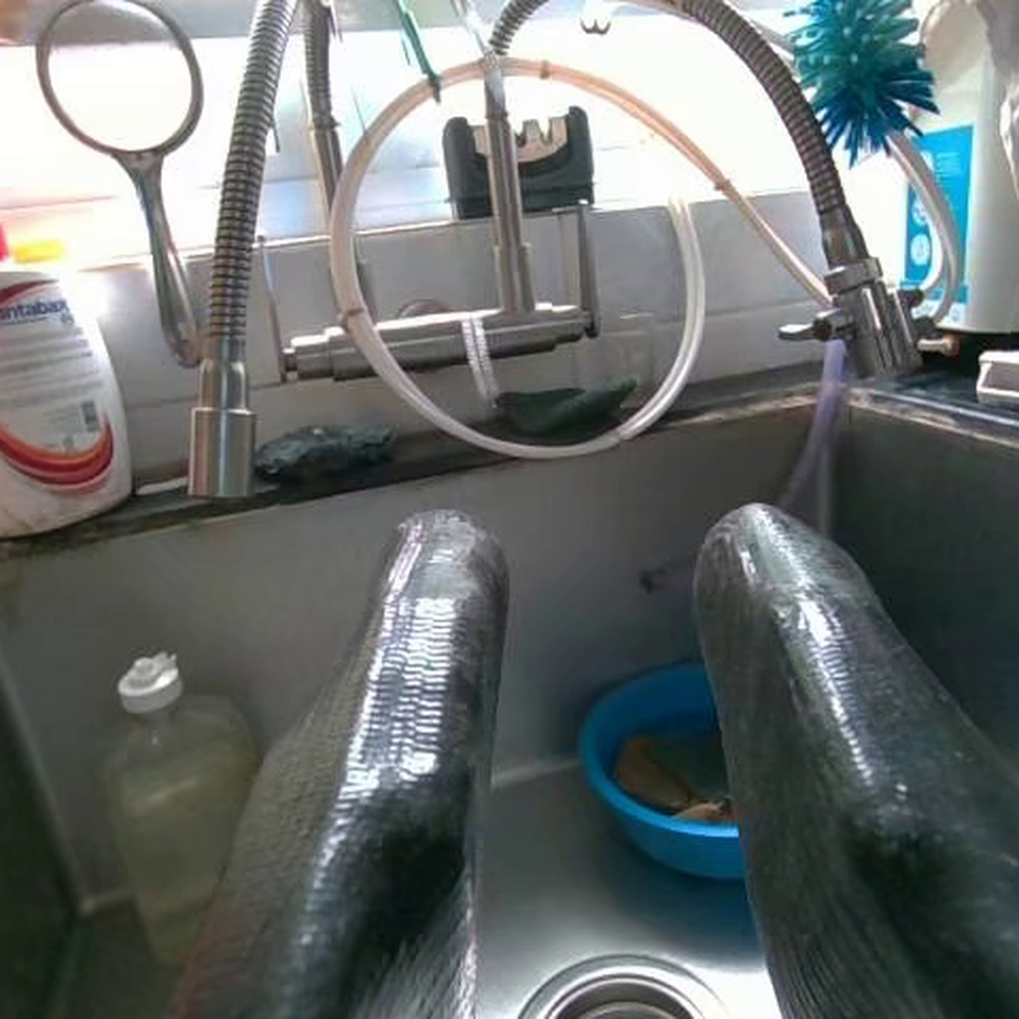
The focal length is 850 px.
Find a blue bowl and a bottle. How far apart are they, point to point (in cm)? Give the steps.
Blue bowl: at (669, 699), depth ≈ 54.9 cm
Bottle: at (179, 773), depth ≈ 41.9 cm
Offset in the image plane ≈ 26.2 cm
Depth offset = 54.9 − 41.9 = 13.0 cm
Straight-line distance = √(offset in the image plane² + depth offset²) = √(26.2² + 13.0²) = 29.2 cm
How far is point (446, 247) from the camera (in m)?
0.509
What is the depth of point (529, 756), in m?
0.552
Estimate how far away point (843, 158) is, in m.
0.404
